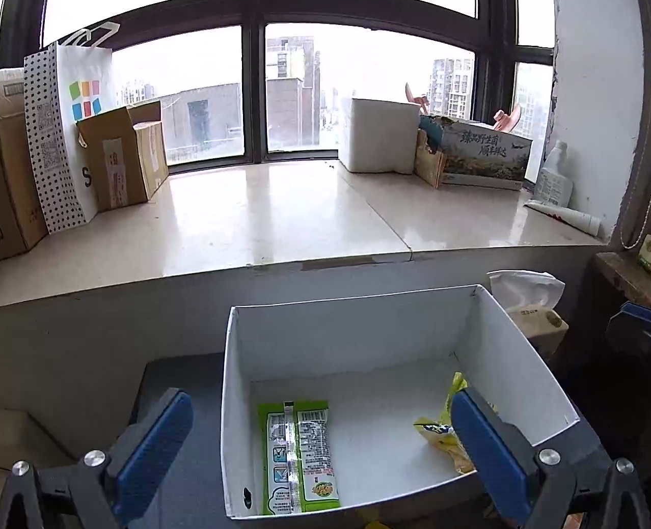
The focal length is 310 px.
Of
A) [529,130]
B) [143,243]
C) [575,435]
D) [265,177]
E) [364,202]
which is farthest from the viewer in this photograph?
[529,130]

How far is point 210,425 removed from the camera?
0.994ft

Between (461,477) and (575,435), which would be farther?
(575,435)

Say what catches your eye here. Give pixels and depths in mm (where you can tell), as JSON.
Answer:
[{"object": "dotted paper bag", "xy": [64, 131]}, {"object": "green snack packet", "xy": [299, 456], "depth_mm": 259}, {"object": "window sill", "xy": [279, 212]}, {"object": "white open box", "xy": [381, 326], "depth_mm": 340}, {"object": "yellow-green snack bag", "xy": [442, 441], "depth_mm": 271}, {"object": "tissue pack", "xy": [529, 304], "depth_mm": 355}]

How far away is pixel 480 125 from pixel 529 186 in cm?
26.8

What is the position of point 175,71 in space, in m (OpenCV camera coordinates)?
(-0.392, -0.530, 0.652)

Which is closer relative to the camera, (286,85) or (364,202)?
(364,202)

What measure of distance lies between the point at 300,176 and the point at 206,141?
1.076 feet

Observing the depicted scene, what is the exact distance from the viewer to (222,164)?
2.581 feet

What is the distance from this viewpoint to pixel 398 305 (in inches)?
13.05

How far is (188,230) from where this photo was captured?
435mm

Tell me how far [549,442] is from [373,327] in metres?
0.220

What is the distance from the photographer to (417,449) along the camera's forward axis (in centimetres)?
28.0

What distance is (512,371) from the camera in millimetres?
274

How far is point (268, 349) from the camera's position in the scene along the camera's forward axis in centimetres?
32.8

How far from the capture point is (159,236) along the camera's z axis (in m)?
0.422

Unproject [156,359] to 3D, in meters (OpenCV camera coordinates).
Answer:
(-0.238, 0.127, 0.379)

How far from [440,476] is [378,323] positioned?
183 mm
